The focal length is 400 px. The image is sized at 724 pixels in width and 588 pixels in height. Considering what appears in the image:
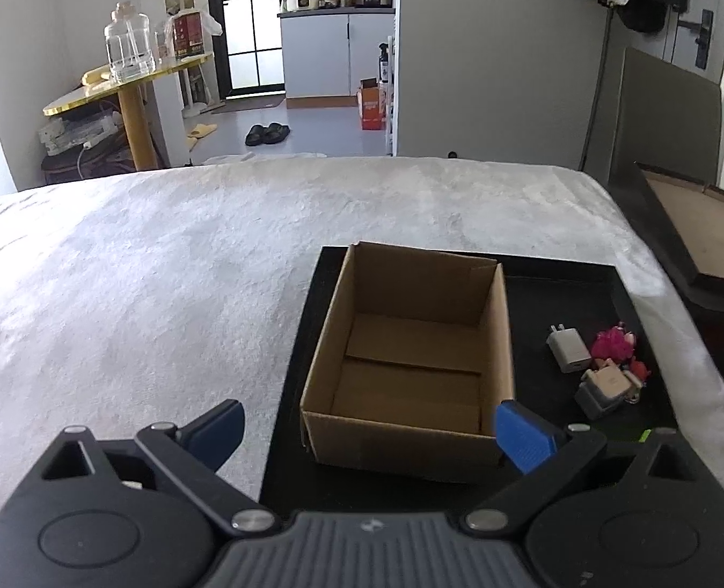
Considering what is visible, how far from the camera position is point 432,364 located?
373 mm

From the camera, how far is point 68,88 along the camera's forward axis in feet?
3.985

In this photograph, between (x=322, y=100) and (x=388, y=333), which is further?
(x=322, y=100)

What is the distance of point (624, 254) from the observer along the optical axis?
0.526 meters

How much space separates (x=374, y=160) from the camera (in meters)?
0.784

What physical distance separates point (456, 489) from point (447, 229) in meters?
0.400

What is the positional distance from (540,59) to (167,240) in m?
1.535

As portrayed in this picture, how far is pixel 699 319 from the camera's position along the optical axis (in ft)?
1.587

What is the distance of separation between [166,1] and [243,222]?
2939mm

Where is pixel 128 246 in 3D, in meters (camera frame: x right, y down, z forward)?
(-0.392, -0.083, 0.584)

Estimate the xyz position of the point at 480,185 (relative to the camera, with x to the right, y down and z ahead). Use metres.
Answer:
(0.217, -0.202, 0.696)

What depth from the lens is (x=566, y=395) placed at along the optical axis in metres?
0.353

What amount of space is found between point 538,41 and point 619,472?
1714 millimetres

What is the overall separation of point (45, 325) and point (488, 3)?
65.85 inches

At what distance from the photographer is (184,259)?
21.30 inches

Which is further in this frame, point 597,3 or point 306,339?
point 597,3

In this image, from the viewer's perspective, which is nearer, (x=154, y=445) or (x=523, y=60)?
(x=154, y=445)

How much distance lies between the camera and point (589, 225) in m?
0.586

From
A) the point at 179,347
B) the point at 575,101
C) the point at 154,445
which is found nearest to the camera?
the point at 154,445

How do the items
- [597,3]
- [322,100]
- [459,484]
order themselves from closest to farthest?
[459,484], [597,3], [322,100]

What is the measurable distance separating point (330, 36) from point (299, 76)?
1.183 feet

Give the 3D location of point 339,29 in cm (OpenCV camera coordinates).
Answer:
(-15.0, -171.8, 218.0)

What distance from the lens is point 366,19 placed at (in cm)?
212.3
